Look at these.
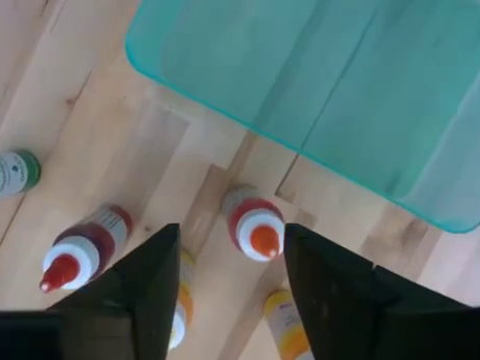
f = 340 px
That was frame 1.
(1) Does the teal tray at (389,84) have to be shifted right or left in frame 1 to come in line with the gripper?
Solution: left
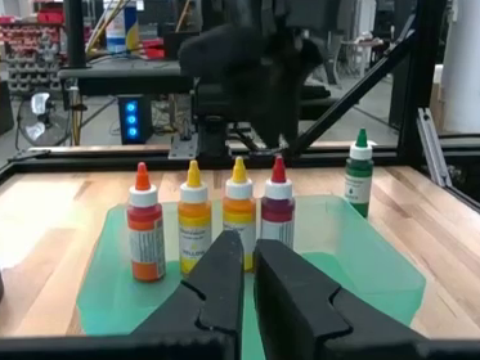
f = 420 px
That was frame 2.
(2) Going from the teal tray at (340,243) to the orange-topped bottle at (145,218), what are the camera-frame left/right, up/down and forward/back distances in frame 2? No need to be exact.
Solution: left 214 millimetres, up 34 millimetres, back 58 millimetres
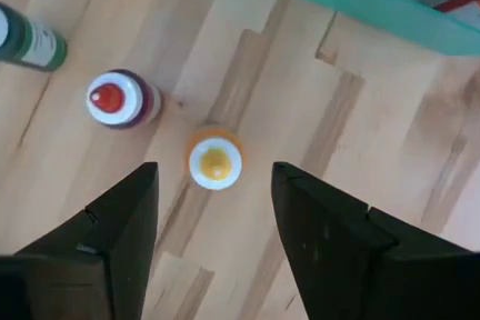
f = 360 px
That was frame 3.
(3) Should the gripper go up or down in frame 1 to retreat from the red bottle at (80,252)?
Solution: up
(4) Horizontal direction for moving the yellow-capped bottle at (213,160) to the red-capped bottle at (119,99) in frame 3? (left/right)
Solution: left
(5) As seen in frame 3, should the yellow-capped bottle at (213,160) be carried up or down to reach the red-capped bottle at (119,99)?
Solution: up
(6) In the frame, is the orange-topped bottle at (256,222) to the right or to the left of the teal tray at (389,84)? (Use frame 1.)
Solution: left
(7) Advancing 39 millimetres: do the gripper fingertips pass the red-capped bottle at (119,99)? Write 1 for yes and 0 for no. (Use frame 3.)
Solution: 0
